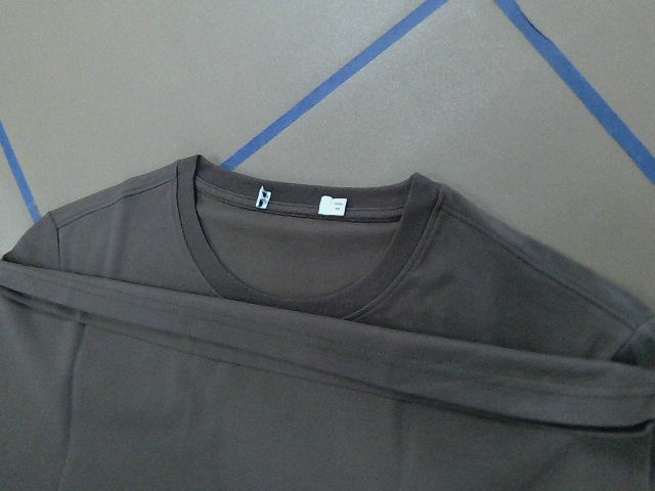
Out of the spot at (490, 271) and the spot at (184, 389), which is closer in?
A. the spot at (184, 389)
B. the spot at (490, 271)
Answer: B
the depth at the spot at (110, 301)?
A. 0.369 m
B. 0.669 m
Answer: A
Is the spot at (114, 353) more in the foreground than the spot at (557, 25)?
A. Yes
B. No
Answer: B
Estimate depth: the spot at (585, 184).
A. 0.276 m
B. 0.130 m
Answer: A
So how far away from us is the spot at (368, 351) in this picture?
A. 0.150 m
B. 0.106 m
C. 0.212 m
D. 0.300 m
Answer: D
